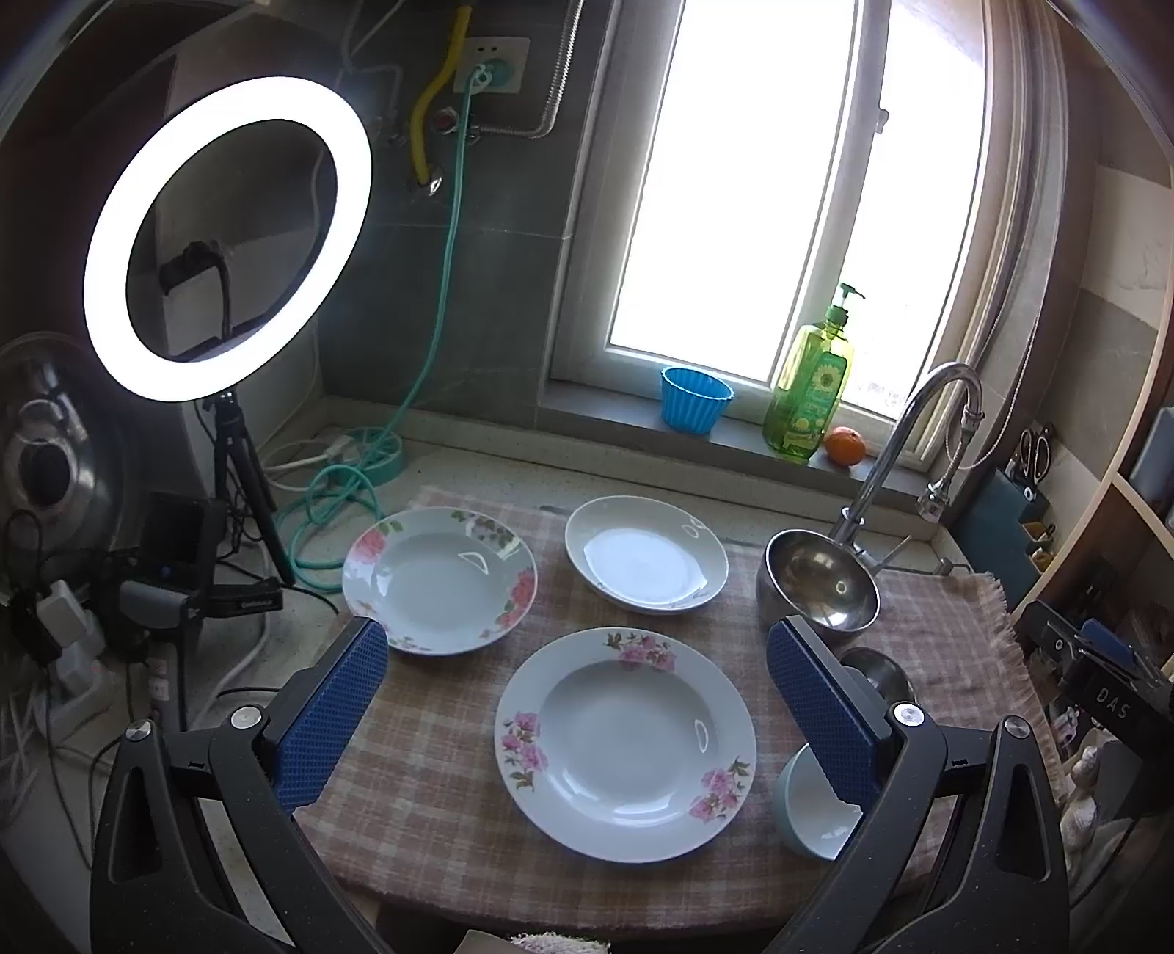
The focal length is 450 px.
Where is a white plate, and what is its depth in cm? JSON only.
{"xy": [625, 750], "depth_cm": 30.7}
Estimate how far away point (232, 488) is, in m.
0.38
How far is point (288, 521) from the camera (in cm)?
47.1
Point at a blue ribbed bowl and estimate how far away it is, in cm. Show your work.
Pixel: (695, 398)
Edge pixels: (662, 391), (722, 411)
Apparent size = sqrt((722 - 662)^2 + (411 - 391)^2) = 63 px
Actual size ≈ 9.1 cm
Distance = focal length * actual size / apparent size = 450 * 9.1 / 63 = 65.0 cm
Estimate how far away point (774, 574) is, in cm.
43.4
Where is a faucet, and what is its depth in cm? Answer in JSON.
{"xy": [931, 505], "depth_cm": 53.1}
